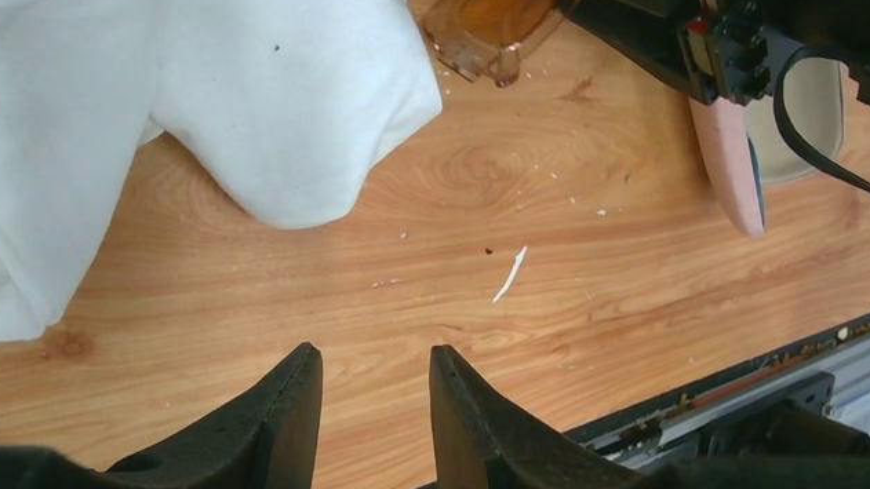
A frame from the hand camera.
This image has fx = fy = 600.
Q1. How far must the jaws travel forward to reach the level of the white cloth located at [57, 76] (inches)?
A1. 2 inches.

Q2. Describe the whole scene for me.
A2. A light brown wood-grain surface fills most of the view, with a white cloth at the upper left and bits of white debris scattered about. At the top there's an amber see-through object next to black hardware with a cable, with a pink item and a pale rounded item partly behind it. Two dark gripper fingers come in from the bottom, and a metal rail runs along the lower right.

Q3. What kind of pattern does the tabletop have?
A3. Swirling wood grain

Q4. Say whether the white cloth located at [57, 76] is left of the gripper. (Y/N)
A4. Y.

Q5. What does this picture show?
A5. A wrist-camera view of dark gripper jaws over a wooden surface with a white cloth, an amber see-through object and some small white debris.

